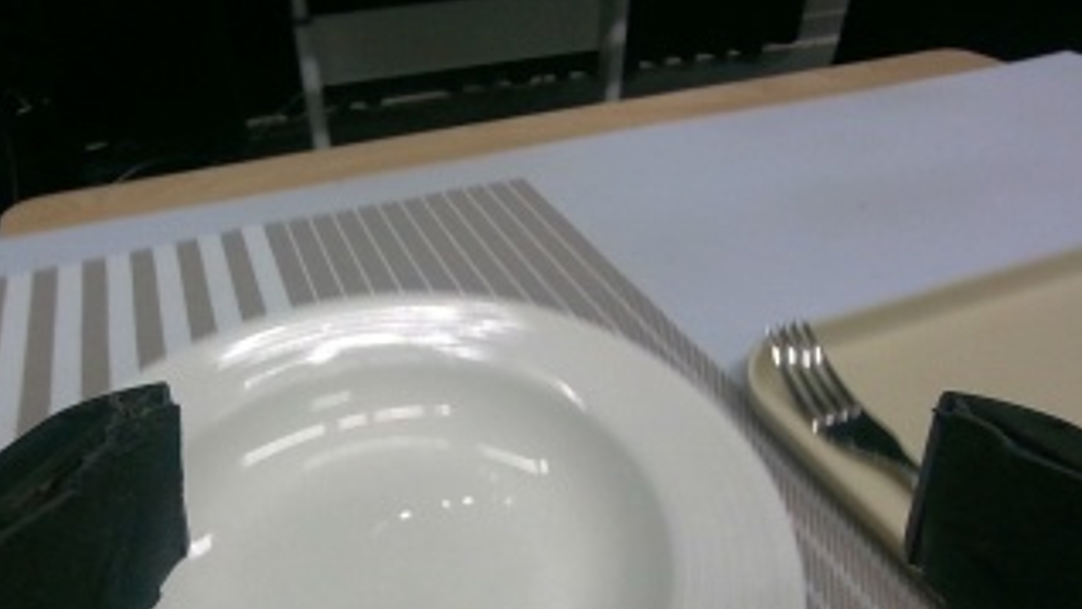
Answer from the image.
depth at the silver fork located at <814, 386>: 28 cm
